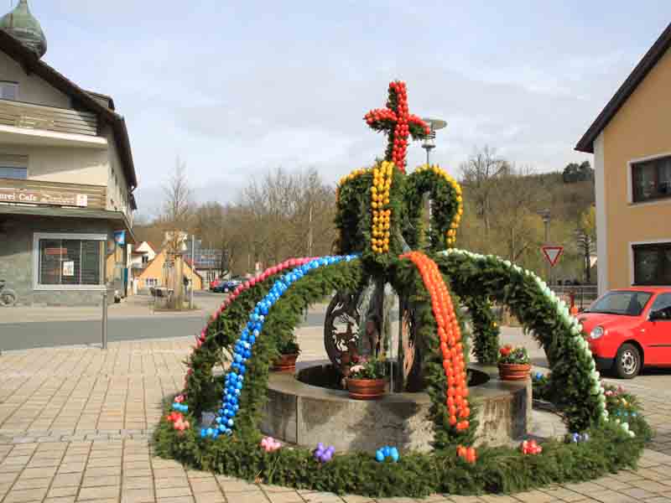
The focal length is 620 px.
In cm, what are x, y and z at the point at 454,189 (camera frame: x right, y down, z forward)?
(121, -64, 636)

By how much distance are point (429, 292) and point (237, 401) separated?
1.93 metres

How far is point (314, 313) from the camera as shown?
97.2 ft

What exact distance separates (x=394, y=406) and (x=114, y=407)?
4289 mm

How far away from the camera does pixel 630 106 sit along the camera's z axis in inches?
824

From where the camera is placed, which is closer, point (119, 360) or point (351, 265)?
point (351, 265)

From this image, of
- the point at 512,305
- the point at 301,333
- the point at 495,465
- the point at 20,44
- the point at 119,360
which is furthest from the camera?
the point at 20,44

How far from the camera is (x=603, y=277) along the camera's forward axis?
21.5 meters

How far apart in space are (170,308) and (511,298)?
2446 centimetres

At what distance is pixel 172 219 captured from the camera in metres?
33.4

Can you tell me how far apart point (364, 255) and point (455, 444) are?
2086 mm

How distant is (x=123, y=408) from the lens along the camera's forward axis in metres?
7.86

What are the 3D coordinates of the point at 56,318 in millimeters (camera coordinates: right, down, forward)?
(-9896, 2366, 22031)

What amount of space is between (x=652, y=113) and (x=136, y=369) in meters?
17.9

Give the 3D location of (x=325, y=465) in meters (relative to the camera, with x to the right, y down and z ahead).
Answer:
(-0.08, 1.68, 4.86)

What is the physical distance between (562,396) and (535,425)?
4.08ft

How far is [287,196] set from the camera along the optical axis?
4491 cm

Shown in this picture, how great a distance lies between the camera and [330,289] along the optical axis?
230 inches

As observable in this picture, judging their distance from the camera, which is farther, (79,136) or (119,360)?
(79,136)

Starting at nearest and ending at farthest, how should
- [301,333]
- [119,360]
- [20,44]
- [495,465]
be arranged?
[495,465]
[119,360]
[301,333]
[20,44]

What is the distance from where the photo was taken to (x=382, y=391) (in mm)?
5516

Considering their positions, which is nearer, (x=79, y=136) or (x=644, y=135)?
(x=644, y=135)

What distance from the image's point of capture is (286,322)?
5547mm
